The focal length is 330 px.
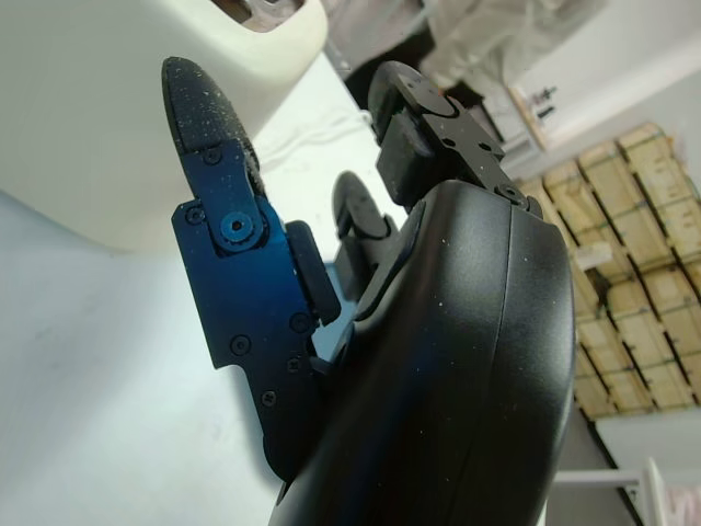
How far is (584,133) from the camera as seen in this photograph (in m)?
2.402

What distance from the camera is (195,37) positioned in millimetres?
102

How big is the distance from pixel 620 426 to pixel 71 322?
378.5 cm

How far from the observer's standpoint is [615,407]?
2642 millimetres

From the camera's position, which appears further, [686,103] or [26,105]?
[686,103]

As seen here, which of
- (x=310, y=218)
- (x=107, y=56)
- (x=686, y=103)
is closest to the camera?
(x=107, y=56)

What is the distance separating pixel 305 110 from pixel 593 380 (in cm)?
327.2

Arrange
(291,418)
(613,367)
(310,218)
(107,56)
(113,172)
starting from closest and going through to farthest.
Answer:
(291,418) < (107,56) < (113,172) < (310,218) < (613,367)

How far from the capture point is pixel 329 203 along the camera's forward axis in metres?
0.394

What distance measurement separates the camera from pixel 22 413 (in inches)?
6.14

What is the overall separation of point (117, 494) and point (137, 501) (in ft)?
0.036

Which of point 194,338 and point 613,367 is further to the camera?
point 613,367

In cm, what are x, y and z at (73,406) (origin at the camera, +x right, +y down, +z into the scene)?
(-14.1, 7.7, 17.1)

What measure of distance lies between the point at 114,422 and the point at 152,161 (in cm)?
14.4

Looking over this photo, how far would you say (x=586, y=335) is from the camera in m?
2.595

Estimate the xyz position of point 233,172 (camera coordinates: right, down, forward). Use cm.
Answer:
(-2.3, -1.8, 7.1)

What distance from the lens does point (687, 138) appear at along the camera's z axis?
2090 millimetres

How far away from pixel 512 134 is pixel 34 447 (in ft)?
10.081

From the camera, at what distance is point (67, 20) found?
0.343 ft

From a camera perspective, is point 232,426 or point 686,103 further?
point 686,103

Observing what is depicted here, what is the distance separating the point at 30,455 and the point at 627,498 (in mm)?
3742

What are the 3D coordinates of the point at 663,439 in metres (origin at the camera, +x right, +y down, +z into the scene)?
(2.596, 1.459, 2.565)

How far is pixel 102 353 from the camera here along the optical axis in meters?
0.189
